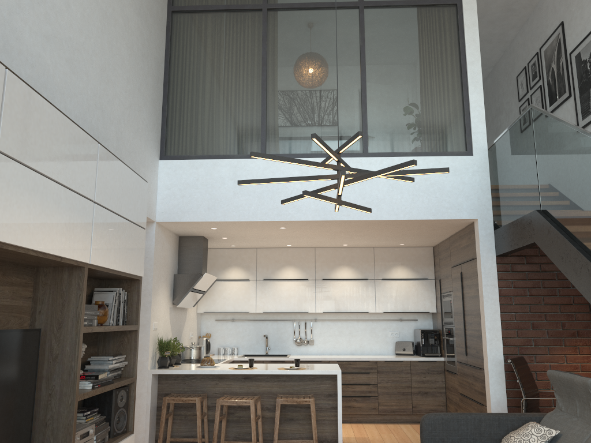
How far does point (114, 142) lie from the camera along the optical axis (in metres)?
4.43

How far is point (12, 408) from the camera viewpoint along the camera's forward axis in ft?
8.73

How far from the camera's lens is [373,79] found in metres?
5.82

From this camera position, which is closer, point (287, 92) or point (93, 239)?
point (93, 239)

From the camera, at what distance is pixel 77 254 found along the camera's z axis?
2978 mm

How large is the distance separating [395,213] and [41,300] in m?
3.56

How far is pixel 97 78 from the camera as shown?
408 cm

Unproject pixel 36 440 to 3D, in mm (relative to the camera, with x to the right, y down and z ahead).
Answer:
(-1490, 1258, 2939)

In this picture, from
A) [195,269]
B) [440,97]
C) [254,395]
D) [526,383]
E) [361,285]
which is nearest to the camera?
[526,383]

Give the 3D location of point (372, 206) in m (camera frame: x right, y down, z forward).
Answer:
(0.83, -0.16, 5.49)

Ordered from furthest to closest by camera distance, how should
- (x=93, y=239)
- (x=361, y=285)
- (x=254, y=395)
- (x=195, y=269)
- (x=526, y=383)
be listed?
(x=361, y=285) > (x=195, y=269) > (x=254, y=395) > (x=526, y=383) > (x=93, y=239)

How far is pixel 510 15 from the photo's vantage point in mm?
7281

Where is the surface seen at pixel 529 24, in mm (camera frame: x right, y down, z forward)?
(3336, -2809, 7296)

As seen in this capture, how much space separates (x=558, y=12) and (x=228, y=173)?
4.63 metres

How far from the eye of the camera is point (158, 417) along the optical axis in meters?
5.38

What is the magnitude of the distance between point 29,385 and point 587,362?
496 centimetres

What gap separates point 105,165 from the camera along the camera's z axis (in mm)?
3384

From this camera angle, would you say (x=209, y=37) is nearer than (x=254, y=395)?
No

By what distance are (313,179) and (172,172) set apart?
3110 mm

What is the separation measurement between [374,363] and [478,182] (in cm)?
288

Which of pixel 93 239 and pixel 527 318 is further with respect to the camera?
pixel 527 318

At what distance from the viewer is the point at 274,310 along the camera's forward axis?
7380mm

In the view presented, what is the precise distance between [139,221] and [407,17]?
3.95m
